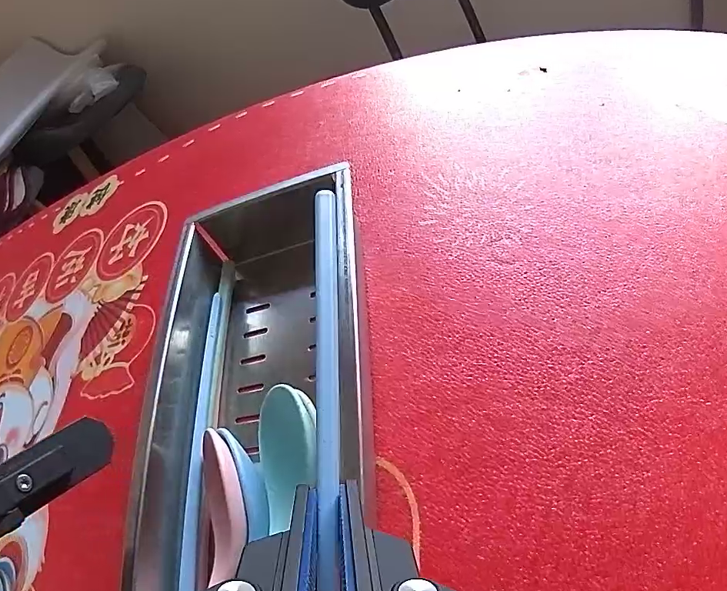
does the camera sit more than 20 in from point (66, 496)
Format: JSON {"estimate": false}
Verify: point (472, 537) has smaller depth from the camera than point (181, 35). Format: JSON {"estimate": true}
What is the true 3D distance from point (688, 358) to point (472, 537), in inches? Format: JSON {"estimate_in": 4.6}
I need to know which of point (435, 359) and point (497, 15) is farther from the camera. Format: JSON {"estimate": "point (497, 15)"}
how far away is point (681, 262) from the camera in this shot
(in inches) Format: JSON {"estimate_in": 7.5}
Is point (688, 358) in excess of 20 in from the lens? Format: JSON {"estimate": false}
